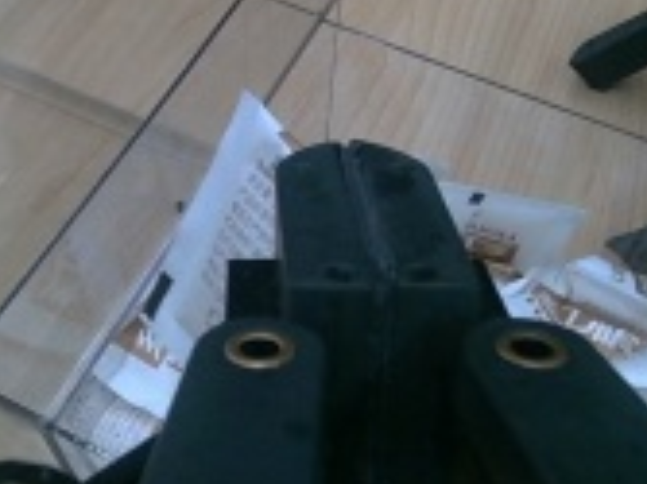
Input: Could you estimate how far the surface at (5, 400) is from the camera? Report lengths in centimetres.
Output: 17.4 centimetres
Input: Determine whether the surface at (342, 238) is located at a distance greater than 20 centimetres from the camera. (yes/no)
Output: no
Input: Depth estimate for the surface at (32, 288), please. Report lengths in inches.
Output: 7.7 inches
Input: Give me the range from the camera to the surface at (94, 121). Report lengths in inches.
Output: 14.0 inches
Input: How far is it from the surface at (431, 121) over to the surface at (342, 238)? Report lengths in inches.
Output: 7.2 inches
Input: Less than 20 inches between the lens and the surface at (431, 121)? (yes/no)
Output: yes
